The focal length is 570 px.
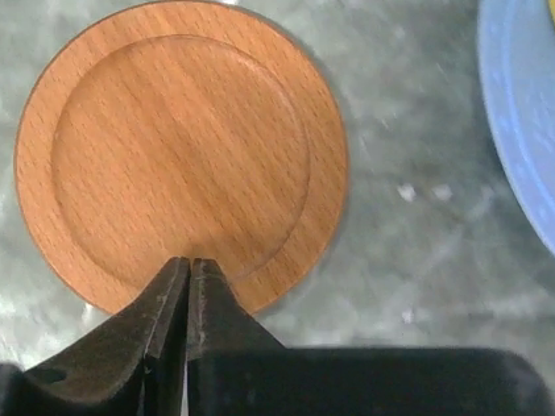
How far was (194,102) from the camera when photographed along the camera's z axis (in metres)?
0.154

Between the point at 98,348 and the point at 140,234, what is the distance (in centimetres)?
7.0

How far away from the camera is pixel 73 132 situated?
0.490ft

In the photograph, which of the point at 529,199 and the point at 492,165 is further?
the point at 492,165

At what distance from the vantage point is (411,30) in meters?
0.170

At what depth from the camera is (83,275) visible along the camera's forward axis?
0.150 metres

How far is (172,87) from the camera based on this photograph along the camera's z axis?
0.153 meters

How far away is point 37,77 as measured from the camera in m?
0.152

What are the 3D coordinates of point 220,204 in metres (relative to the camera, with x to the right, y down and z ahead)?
(-0.016, -0.001, 0.156)

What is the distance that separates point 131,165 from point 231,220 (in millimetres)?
31

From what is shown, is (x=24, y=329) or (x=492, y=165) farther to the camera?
(x=492, y=165)

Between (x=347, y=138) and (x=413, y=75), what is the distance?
0.027 meters

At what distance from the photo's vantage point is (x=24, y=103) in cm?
15.2

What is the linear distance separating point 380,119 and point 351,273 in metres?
0.045

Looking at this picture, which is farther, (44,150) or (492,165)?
(492,165)

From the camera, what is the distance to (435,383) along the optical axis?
3.4cm

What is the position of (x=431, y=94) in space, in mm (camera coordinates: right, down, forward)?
(44, -33, 171)

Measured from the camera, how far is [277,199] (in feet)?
0.522

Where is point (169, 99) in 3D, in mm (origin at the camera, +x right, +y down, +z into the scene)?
(-30, -30, 153)

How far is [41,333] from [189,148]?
0.216 feet

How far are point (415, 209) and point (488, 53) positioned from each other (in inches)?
1.82
